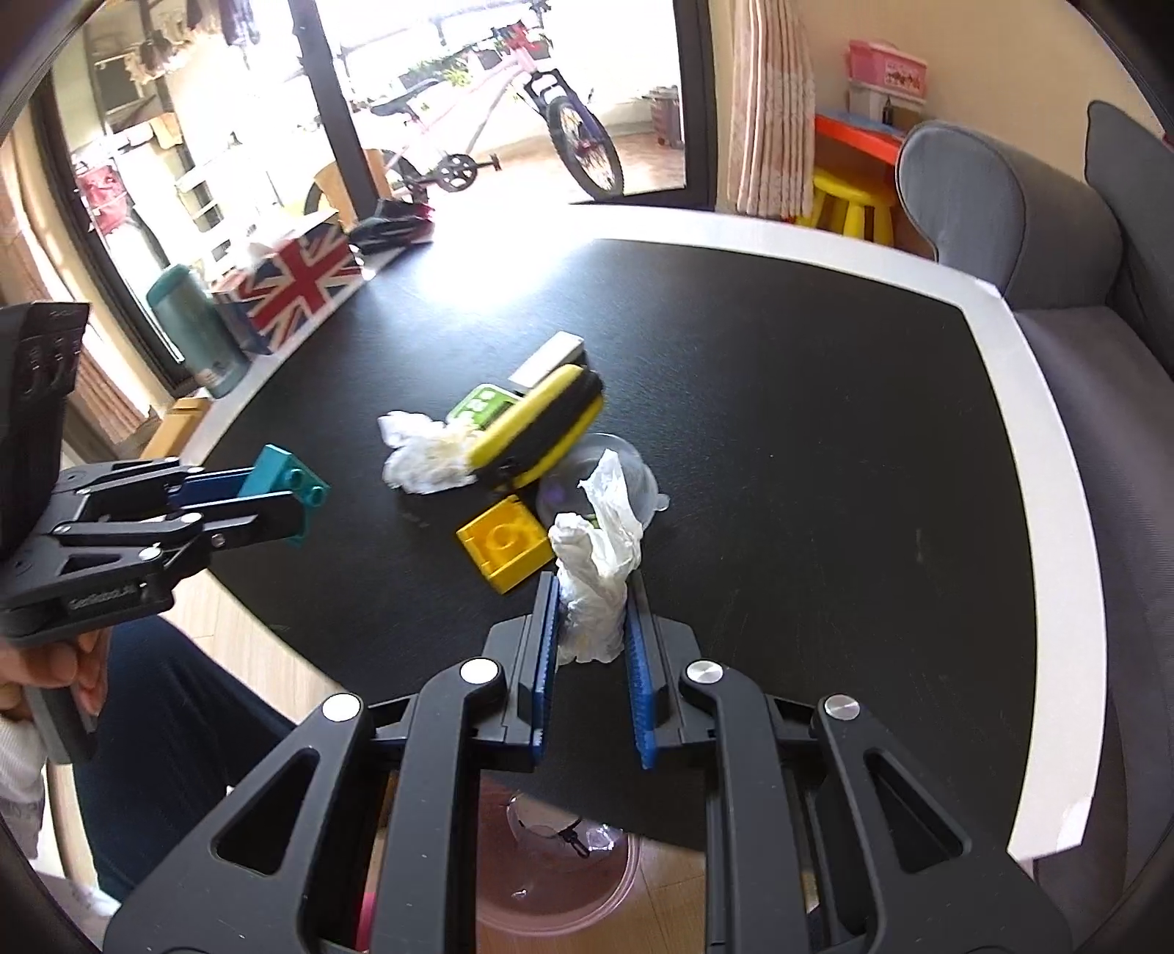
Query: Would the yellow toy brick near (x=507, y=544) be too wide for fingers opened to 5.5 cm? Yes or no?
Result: No
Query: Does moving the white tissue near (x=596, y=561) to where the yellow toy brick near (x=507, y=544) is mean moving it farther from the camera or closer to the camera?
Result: farther
